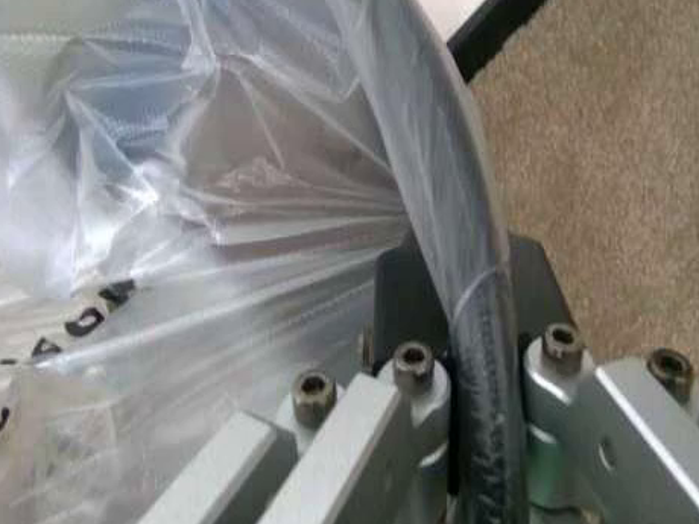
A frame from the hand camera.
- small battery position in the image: No small battery in view
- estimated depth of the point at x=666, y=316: 34.6 cm
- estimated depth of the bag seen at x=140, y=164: 13.7 cm
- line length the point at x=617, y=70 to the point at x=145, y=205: 41.0 cm
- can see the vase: No
